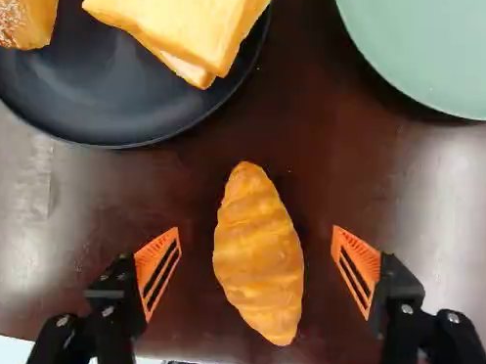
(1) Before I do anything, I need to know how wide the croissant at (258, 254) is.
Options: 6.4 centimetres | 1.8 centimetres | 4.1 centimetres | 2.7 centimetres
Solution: 6.4 centimetres
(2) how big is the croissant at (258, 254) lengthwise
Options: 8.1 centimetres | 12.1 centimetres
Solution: 12.1 centimetres
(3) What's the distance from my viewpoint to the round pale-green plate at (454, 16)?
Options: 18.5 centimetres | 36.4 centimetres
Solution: 18.5 centimetres
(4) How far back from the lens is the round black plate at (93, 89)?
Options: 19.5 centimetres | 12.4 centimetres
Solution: 19.5 centimetres
